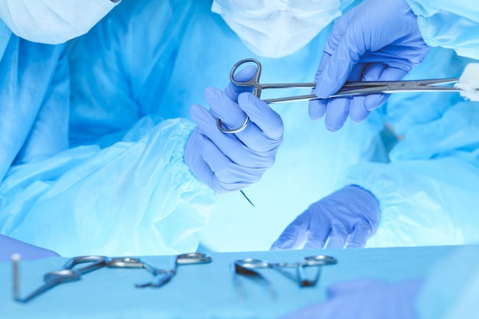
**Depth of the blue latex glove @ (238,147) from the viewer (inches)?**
About 29.7in from the camera.

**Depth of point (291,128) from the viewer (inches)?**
About 36.4in from the camera.

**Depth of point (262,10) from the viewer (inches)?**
About 31.2in from the camera.

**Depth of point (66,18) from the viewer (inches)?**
About 28.1in from the camera.

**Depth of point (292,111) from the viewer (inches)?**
About 36.0in from the camera.

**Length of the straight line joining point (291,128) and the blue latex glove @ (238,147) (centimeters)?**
Roughly 18.3cm.

